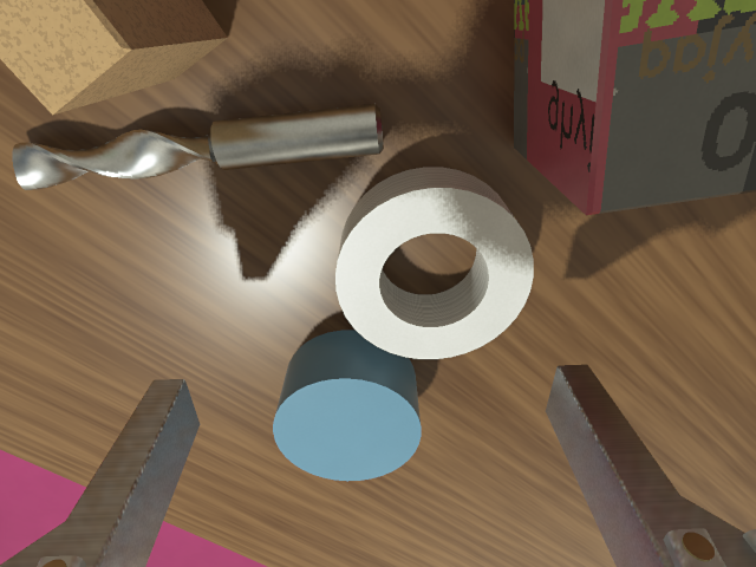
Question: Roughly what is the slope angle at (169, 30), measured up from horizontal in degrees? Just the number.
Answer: 90

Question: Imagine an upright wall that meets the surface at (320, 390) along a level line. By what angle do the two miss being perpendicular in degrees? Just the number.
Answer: 0

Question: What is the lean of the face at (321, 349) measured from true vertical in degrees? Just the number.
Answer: 0

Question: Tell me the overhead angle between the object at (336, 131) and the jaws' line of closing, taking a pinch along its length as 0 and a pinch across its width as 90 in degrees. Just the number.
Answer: 5

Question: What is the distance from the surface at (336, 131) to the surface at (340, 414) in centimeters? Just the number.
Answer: 9

